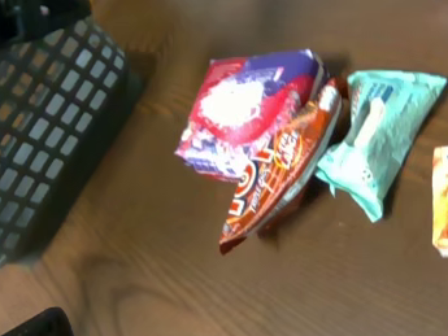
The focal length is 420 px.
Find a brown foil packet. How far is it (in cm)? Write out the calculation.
Location: (281, 168)
Edge pixels: (222, 231), (341, 109)
Span in pixels = sqrt((341 - 222)^2 + (231 - 109)^2) = 170 px
Real span ≈ 13.6 cm
Distance = focal length * real span / span in pixels = 420 * 13.6 / 170 = 33.6 cm
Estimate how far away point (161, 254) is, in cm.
44.7
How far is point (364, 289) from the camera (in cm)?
30.9
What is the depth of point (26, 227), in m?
0.55
